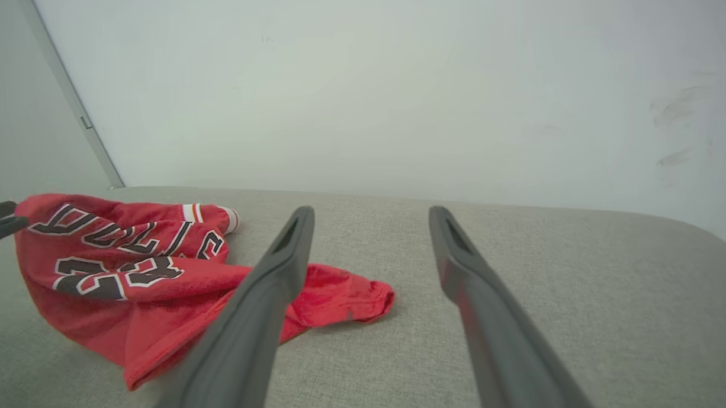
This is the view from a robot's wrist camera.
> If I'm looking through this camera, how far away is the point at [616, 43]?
about 16.3 inches
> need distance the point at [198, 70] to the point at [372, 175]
about 17.9 inches
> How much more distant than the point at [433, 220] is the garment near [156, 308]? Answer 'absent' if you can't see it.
about 5.2 inches
